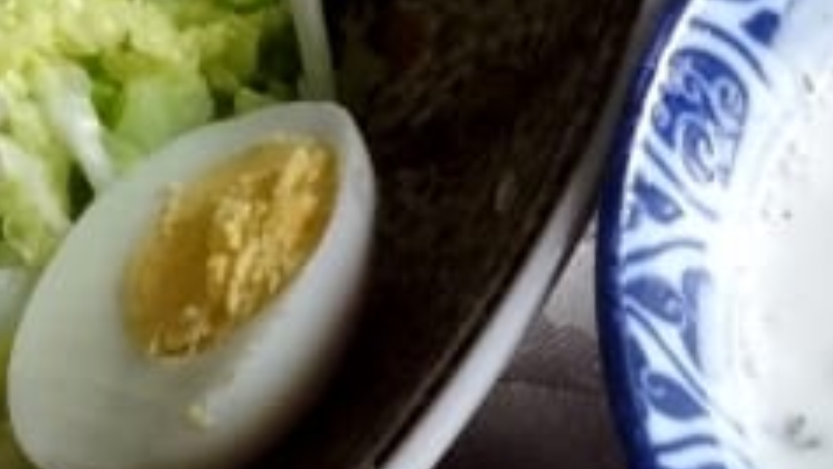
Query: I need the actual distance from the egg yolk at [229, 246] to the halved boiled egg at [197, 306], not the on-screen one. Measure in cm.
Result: 0.8
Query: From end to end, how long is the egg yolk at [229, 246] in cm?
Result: 3.2
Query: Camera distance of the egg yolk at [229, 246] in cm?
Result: 50.0
